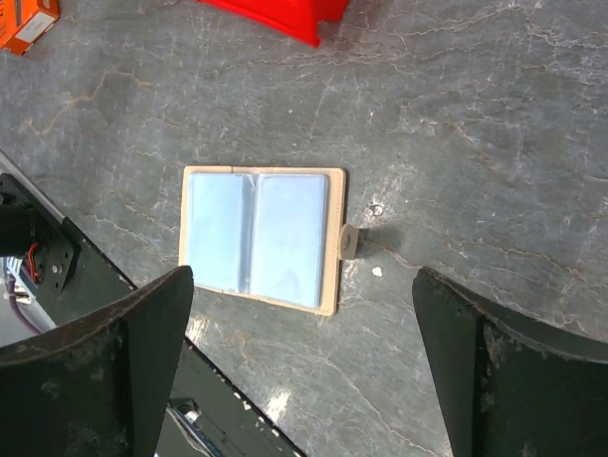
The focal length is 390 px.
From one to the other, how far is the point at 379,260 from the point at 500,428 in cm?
17.8

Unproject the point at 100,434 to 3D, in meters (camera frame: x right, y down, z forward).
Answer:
(-0.043, 0.044, 0.082)

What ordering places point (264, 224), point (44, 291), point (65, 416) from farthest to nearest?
point (44, 291)
point (264, 224)
point (65, 416)

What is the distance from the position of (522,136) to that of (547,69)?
0.038 metres

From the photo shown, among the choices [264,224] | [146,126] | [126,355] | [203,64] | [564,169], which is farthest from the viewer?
[146,126]

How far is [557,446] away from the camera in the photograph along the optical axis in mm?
68

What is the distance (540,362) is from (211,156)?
0.307 meters

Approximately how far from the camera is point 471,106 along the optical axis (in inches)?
9.10

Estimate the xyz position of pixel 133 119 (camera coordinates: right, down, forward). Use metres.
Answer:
(-0.170, -0.109, 0.390)

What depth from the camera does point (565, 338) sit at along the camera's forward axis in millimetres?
80

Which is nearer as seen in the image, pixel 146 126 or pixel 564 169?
pixel 564 169

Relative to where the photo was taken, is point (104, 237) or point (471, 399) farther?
point (104, 237)

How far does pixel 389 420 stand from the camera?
257 millimetres

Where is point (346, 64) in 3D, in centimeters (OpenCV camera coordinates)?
(3.0, -11.5, 27.2)

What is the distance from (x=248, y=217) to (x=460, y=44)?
0.187 metres

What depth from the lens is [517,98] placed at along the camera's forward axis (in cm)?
21.9

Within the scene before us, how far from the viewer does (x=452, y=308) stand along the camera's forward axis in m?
0.109

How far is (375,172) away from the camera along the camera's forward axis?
262mm

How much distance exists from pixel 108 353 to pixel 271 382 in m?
0.239

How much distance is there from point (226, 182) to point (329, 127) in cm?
9.6

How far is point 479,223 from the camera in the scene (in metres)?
0.229

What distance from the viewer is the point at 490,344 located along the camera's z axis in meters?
0.088
